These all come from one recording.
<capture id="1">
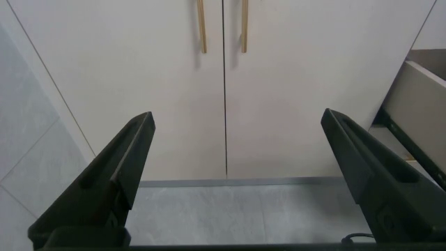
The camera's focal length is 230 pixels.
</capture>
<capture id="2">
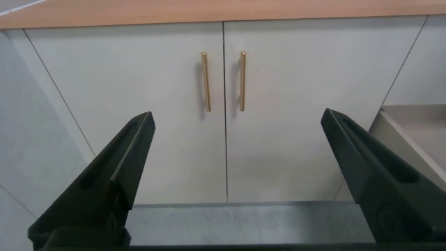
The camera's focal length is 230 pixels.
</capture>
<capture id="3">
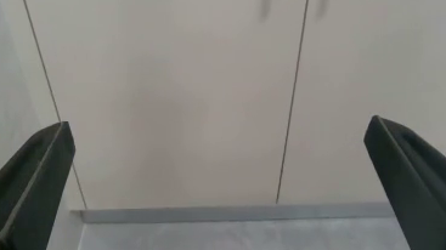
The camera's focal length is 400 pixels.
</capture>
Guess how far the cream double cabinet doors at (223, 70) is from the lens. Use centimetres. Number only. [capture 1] 52.2
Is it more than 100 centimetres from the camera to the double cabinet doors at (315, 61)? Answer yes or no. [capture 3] No.
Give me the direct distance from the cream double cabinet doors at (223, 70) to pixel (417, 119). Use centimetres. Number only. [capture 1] 45.7
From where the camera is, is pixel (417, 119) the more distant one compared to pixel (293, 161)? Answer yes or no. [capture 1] No.
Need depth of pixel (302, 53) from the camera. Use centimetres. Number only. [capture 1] 49.8
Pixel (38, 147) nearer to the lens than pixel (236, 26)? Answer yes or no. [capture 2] No.
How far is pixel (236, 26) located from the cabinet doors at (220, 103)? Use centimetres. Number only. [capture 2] 19.3
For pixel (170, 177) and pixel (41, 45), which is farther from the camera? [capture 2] pixel (170, 177)
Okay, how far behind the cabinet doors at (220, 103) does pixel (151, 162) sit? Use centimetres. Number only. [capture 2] 14.4
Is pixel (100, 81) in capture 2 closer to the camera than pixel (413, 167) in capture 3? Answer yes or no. No.
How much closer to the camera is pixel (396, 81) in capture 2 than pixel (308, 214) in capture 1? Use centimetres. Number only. 24.0
